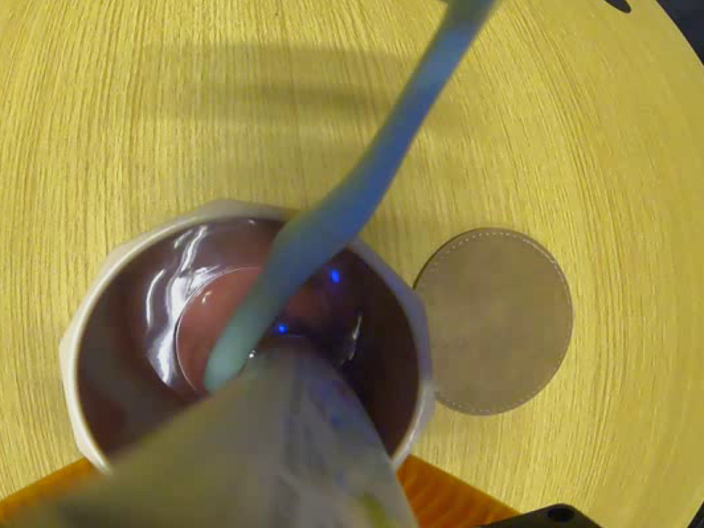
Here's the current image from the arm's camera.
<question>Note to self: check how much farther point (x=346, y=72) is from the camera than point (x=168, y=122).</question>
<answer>1.5 inches</answer>
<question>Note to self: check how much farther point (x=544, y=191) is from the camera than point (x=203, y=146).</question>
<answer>1.8 inches</answer>
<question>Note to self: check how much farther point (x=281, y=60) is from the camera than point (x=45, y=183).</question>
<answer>1.9 inches</answer>
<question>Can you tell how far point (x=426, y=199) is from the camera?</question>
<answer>10.2 inches</answer>
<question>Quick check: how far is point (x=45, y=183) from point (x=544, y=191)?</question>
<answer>13.0 inches</answer>
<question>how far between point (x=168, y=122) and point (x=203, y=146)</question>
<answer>1.1 inches</answer>
